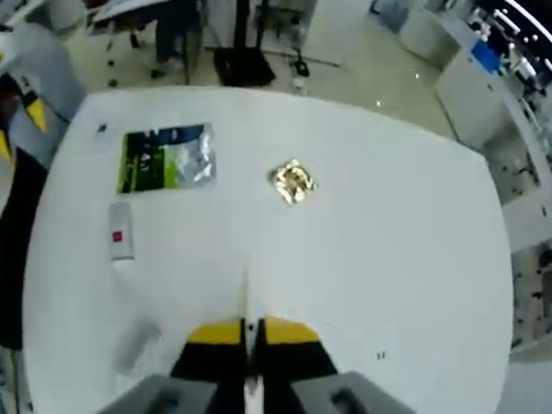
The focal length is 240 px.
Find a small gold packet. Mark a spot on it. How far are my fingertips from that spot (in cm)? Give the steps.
Where the fingertips would meet: at (274, 309), depth ≈ 12.8 cm
Small gold packet: at (291, 180), depth ≈ 36.5 cm
Forward = object depth − fingertip depth = 36.5 − 12.8 = 23.7 cm
Right of the fingertips ≈ 4.7 cm
Down from the fingertips ≈ -10.5 cm
Straight-line distance = √(forward² + right² + down²) = √(23.7² + 4.7² + (-10.5)²) = 26.3 cm
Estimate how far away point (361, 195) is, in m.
0.373
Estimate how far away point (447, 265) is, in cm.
34.6
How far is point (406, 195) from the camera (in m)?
0.387
